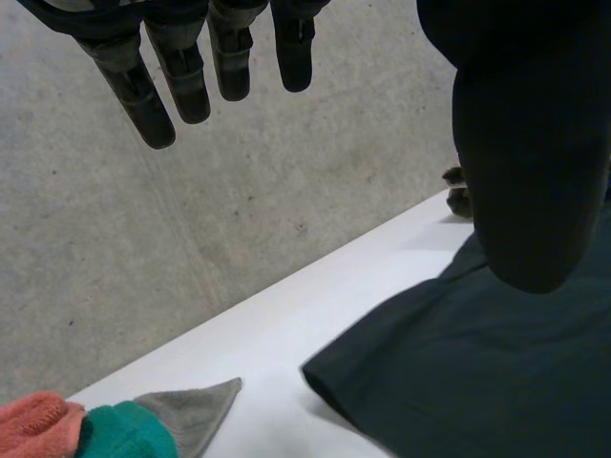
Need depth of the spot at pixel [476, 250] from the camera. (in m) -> 0.466 metres.
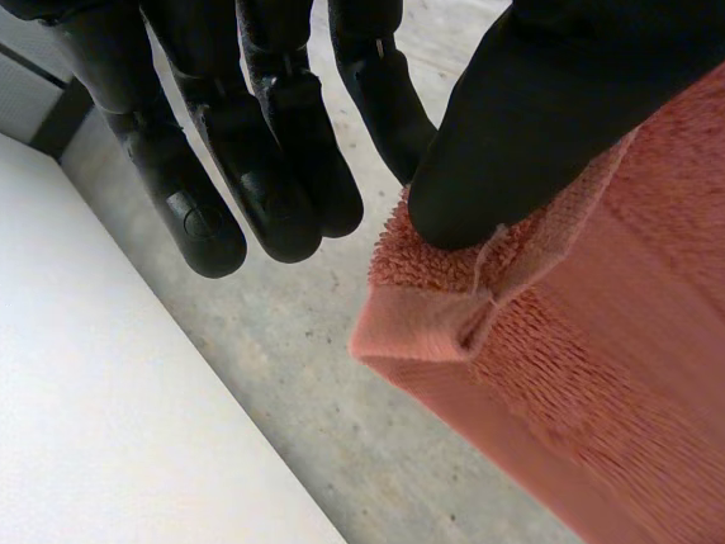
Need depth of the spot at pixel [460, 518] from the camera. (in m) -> 0.524 metres.
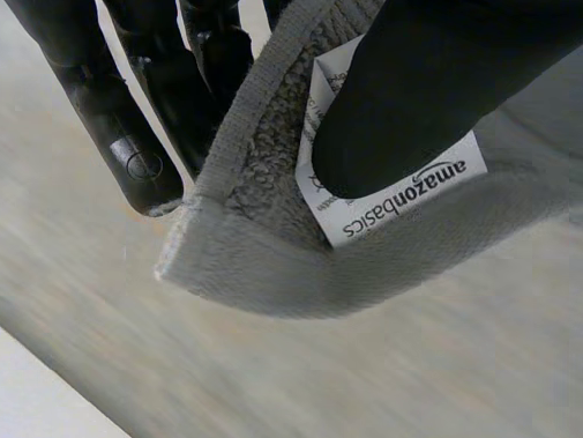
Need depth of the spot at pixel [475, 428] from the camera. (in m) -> 0.489 metres.
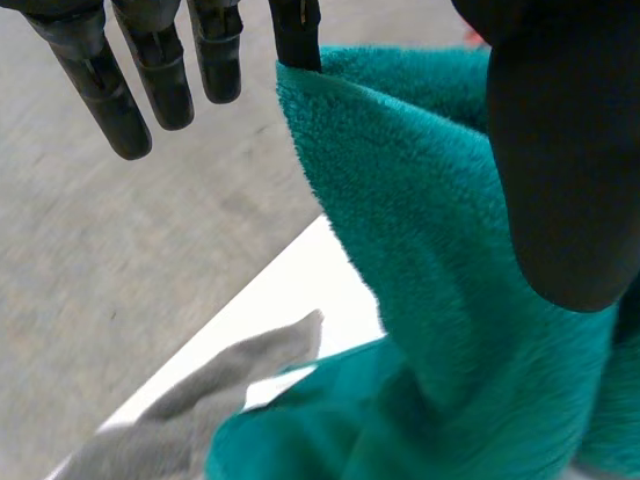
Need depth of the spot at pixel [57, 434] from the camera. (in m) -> 0.582 metres.
